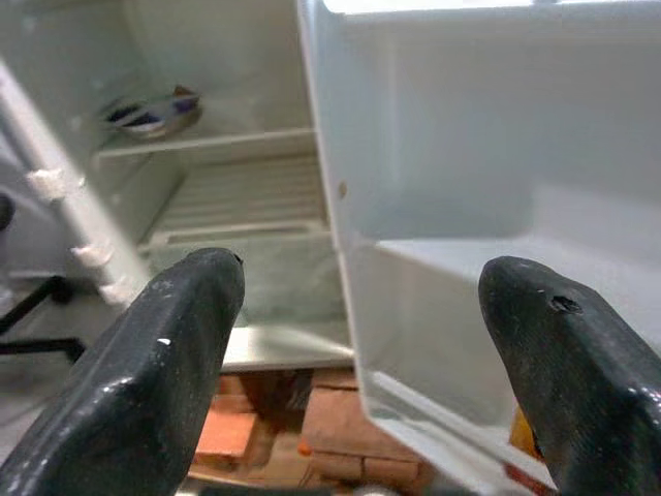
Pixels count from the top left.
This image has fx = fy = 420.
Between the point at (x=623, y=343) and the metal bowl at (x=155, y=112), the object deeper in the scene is the metal bowl at (x=155, y=112).
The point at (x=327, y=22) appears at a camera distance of 31.1 cm.
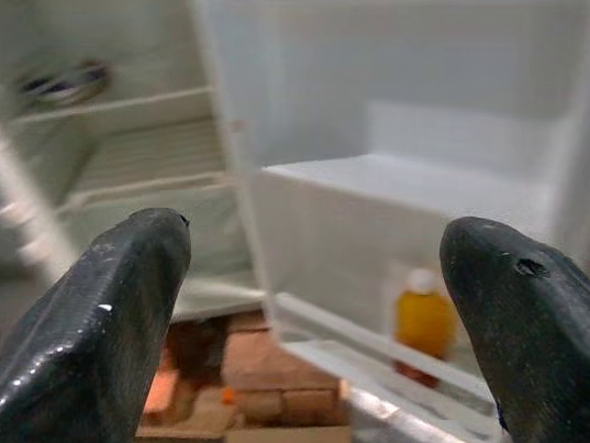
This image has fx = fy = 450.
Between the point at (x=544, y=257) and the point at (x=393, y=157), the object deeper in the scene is the point at (x=393, y=157).
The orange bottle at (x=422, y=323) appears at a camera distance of 56.5 cm.
